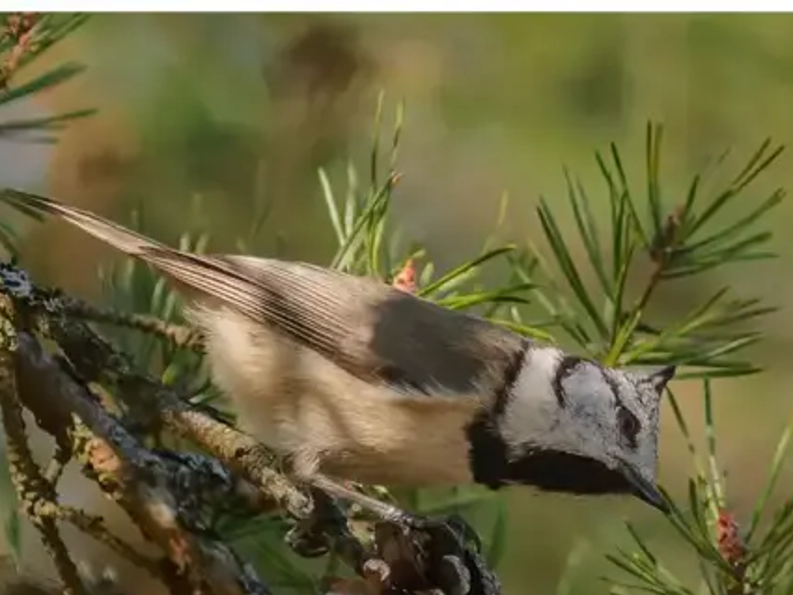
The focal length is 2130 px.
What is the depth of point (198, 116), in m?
0.528
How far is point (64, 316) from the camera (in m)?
0.379
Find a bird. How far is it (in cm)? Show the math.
Position in the image: (400, 381)
Opposite edges: (13, 196), (657, 465)
Span in the image = sqrt((657 - 13)**2 + (465 - 196)**2) = 698 px
Real span ~ 12.9 cm
Depth = focal length * real span / span in the image = 2130 * 12.9 / 698 = 39.4 cm
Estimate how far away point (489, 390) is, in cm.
39.3
